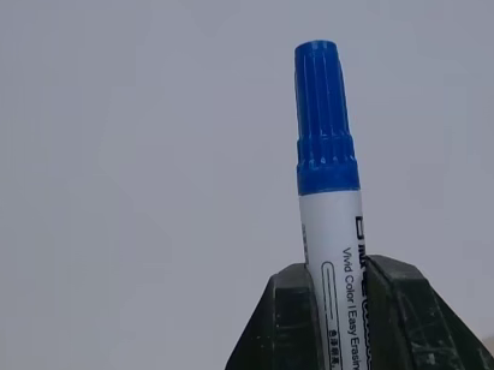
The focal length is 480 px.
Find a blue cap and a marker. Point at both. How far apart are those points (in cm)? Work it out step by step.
Blue cap: pixel (326, 142), depth ≈ 9.5 cm
Marker: pixel (328, 173), depth ≈ 9.4 cm
Difference across the image ≈ 0.6 cm
Depth difference = 9.5 − 9.4 = 0.1 cm
Straight-line distance = √(difference across the image² + depth difference²) = √(0.6² + 0.1²) = 0.6 cm
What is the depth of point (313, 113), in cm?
9.6
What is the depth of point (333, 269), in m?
0.092
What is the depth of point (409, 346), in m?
0.066
